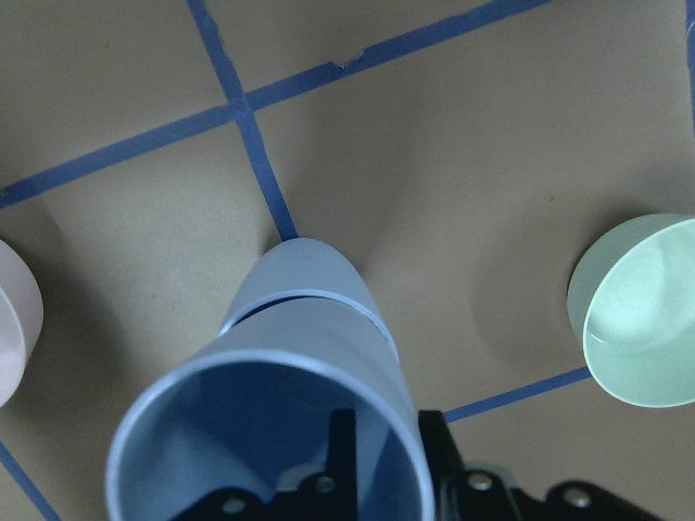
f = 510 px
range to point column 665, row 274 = 31.6 cm.
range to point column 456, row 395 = 34.2 cm.
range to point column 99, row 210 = 27.9 cm.
